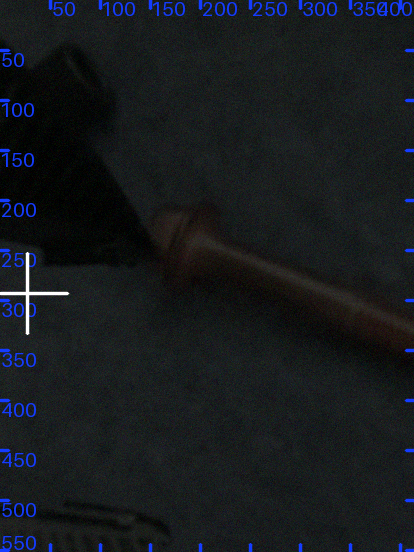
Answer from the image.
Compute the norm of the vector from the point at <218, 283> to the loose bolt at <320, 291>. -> approx. 26mm
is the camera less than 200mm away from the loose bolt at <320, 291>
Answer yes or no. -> yes
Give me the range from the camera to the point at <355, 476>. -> approx. 141mm
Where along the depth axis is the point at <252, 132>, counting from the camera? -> approx. 157mm
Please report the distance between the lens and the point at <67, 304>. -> approx. 171mm
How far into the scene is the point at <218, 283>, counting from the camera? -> approx. 156mm
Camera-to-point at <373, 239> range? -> approx. 144mm
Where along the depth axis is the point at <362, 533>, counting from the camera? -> approx. 139mm
